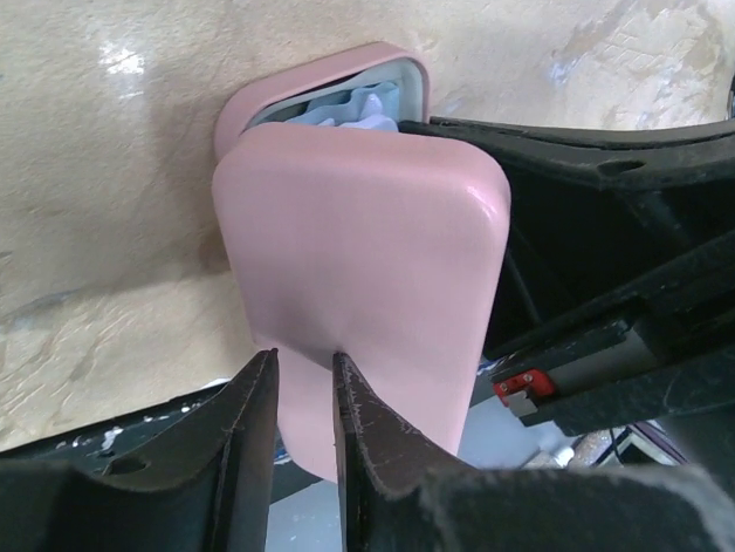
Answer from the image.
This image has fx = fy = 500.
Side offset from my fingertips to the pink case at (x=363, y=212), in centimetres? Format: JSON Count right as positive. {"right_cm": 1.5}
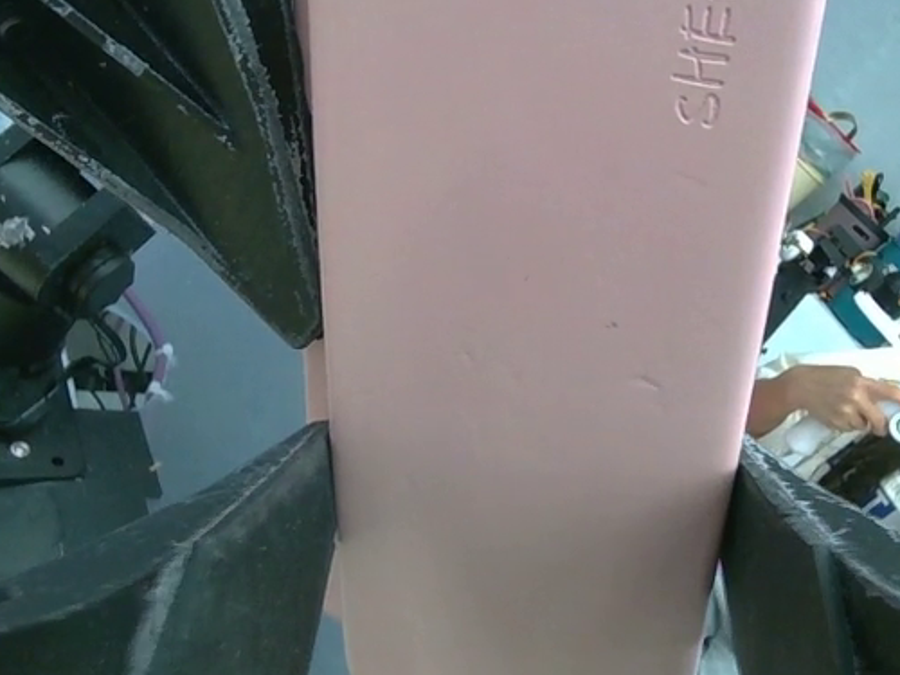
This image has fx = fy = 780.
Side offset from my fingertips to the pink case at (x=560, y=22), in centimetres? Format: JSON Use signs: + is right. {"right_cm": 0.8}
